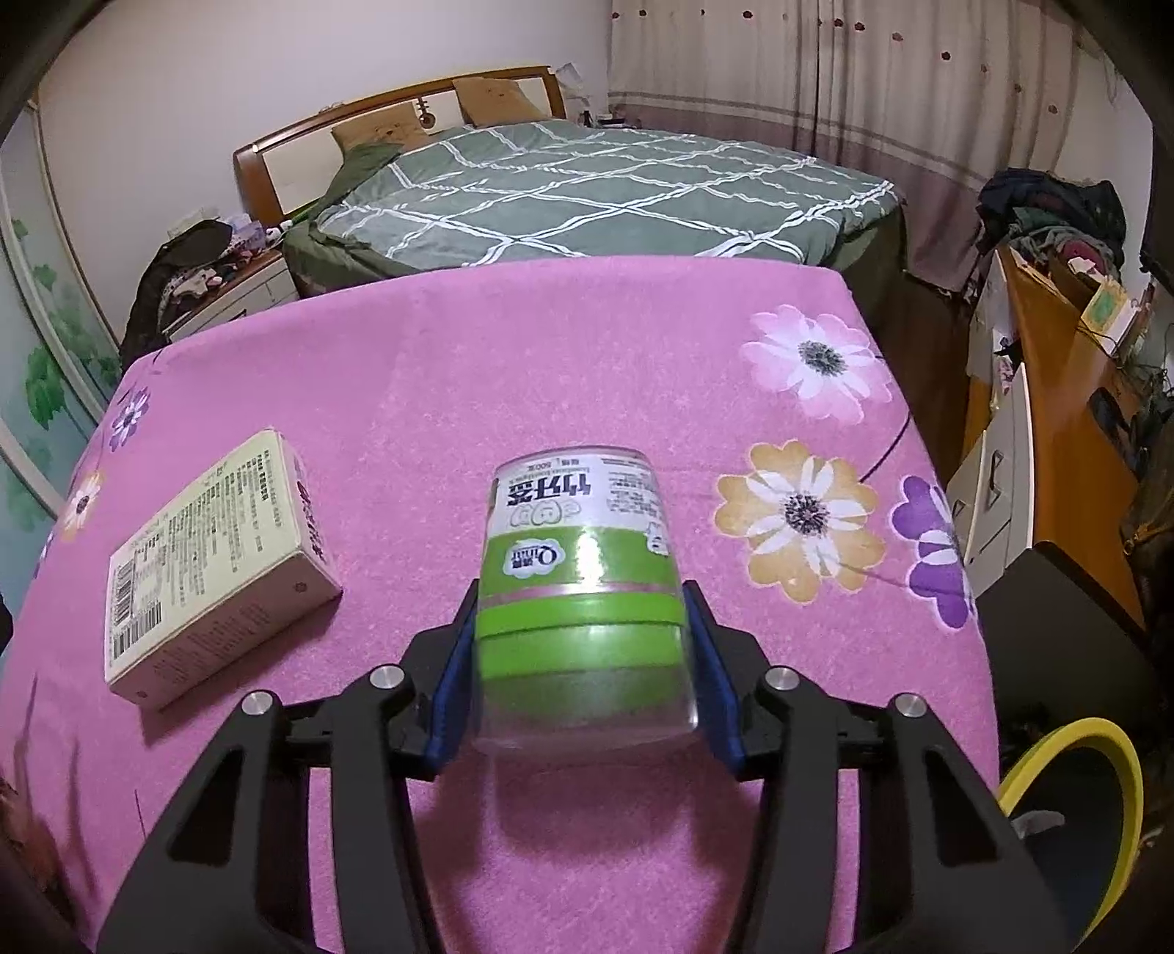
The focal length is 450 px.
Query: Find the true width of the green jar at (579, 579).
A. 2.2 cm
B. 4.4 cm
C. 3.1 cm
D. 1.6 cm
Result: B
